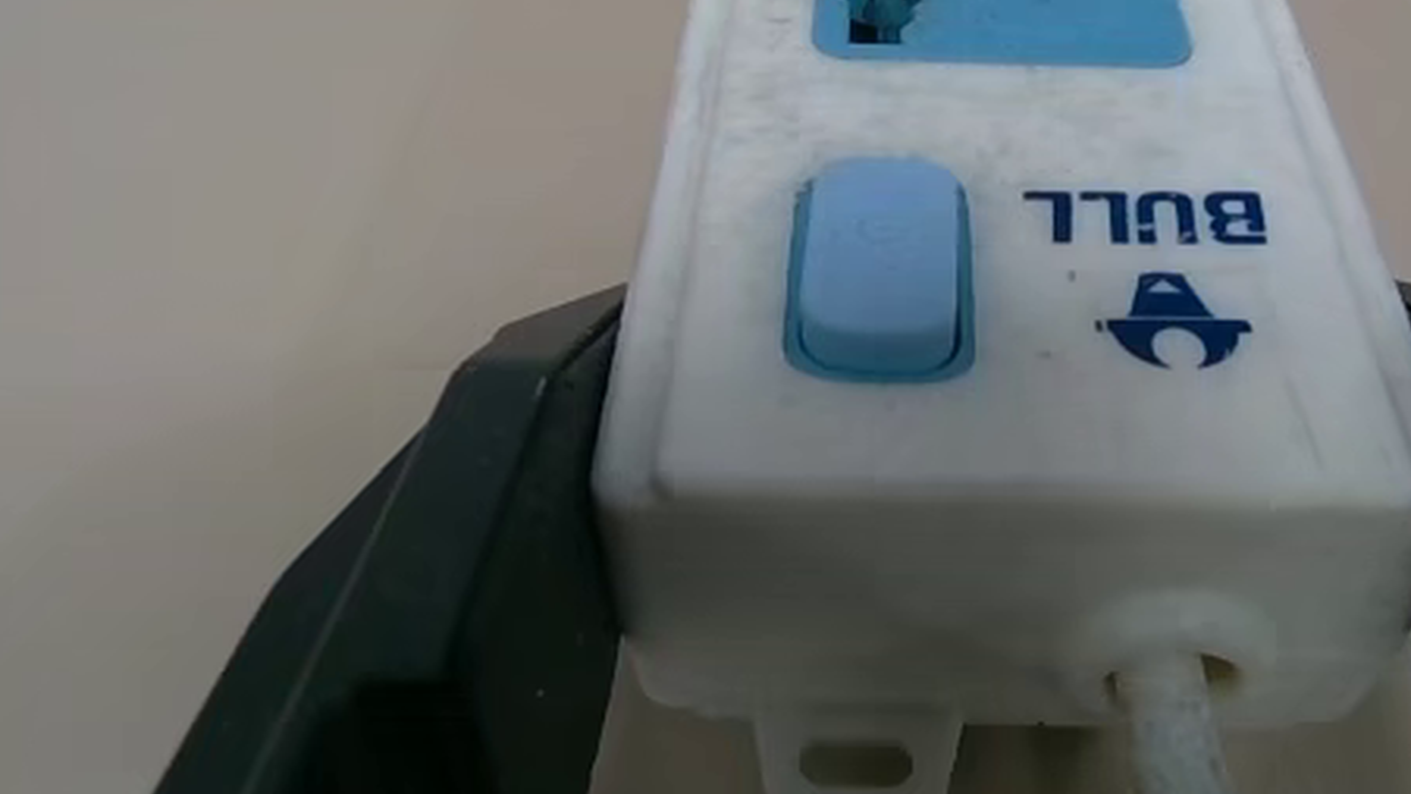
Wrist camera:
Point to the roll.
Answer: No roll visible
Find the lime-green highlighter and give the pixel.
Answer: Not in this picture
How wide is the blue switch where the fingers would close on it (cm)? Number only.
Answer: 1.2
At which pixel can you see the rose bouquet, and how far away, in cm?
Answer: Not in the image
